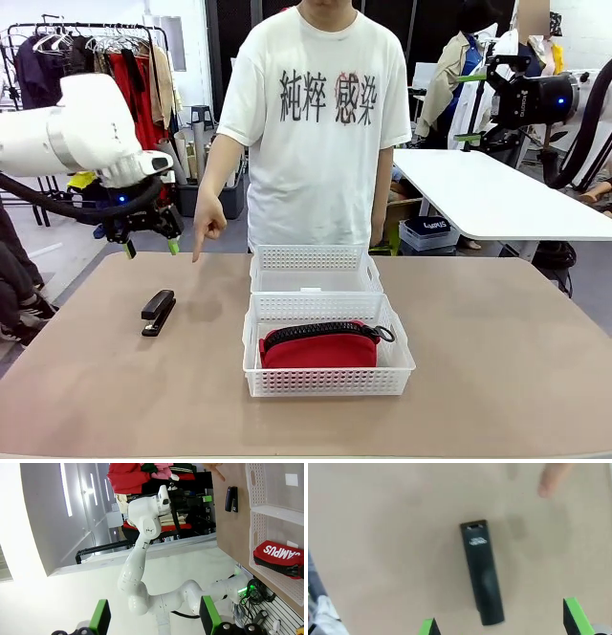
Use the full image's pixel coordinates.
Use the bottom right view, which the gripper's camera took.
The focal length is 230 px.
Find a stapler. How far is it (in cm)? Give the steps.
Location: (482, 580)
Edges: (473, 521), (493, 624)
Size in the image = √((493 − 473)² + (624 − 521)²) = 105 px
Physical size ≈ 11.9 cm
Depth = focal length × physical size / size in the image = 230 × 11.9 / 105 = 26.1 cm
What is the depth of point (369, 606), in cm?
27.9
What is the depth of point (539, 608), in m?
0.32
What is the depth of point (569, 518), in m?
0.29
